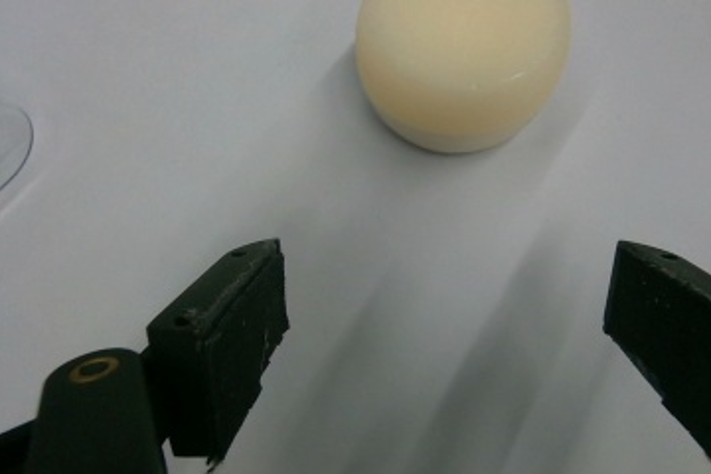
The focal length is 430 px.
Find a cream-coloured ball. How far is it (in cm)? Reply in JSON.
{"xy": [463, 58], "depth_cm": 11.9}
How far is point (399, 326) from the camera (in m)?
0.133
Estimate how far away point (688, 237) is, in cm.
14.0
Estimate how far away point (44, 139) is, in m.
0.157
